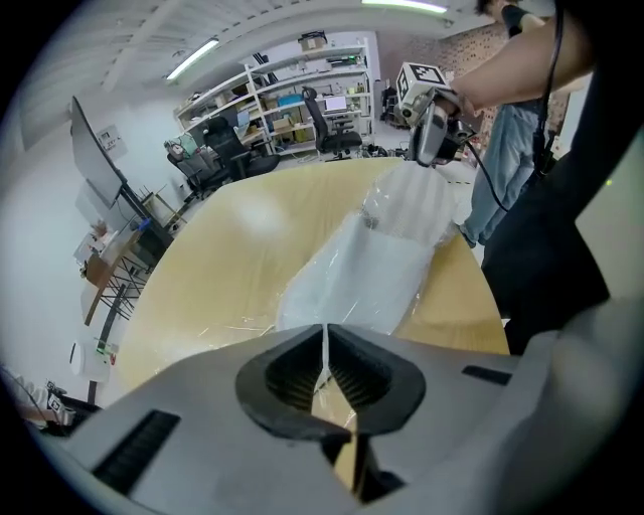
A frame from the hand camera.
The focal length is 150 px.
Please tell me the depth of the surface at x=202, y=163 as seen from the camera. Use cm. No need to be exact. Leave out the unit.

153

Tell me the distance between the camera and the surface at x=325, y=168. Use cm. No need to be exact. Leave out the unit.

37

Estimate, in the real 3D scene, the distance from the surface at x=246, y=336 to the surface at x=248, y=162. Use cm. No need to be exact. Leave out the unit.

200

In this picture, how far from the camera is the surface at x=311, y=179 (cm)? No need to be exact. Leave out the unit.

34

